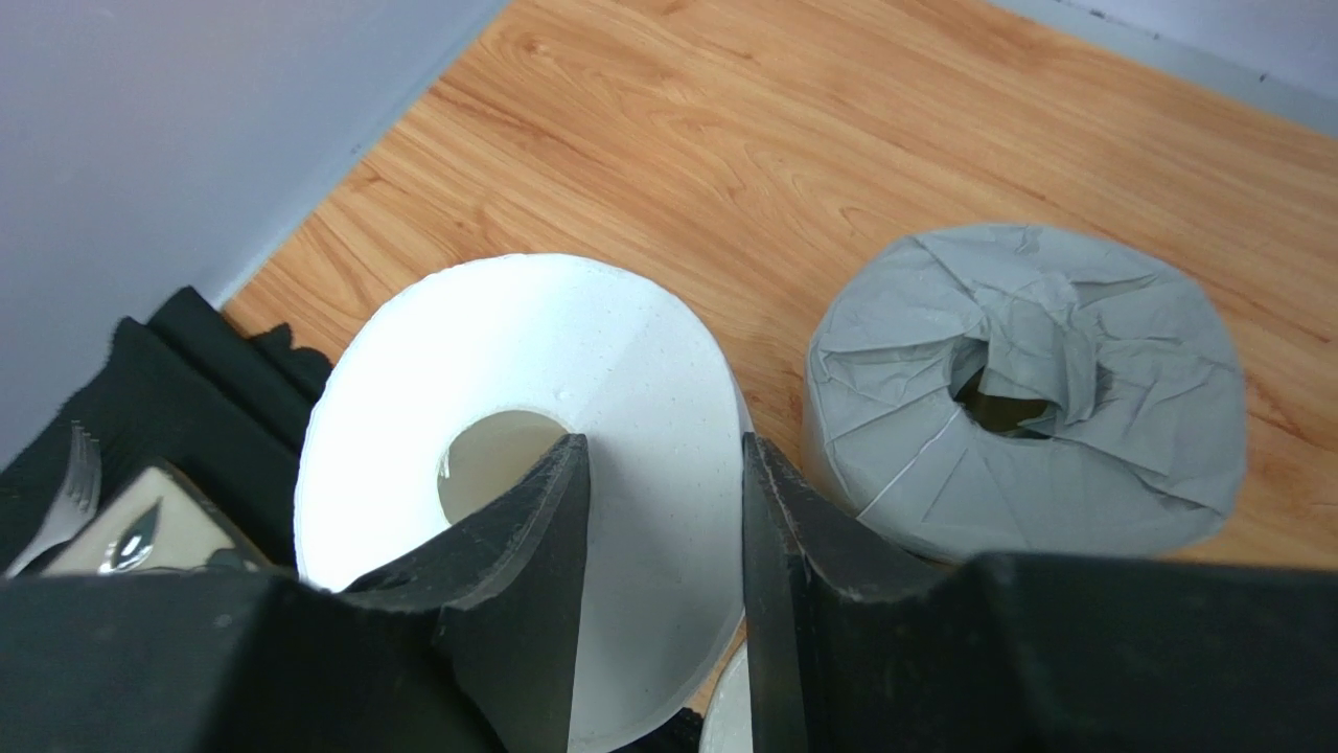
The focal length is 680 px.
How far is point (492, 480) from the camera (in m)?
0.16
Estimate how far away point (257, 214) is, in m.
0.43
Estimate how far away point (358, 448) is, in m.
0.16
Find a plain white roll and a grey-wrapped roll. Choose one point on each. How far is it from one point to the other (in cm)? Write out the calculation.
Plain white roll: at (628, 338), depth ≈ 15.5 cm
Grey-wrapped roll: at (1100, 439), depth ≈ 17.3 cm
Offset in the image plane ≈ 12.4 cm
Depth offset = 17.3 - 15.5 = 1.8 cm
Total distance = √(offset in the image plane² + depth offset²) = √(12.4² + 1.8²) = 12.5 cm
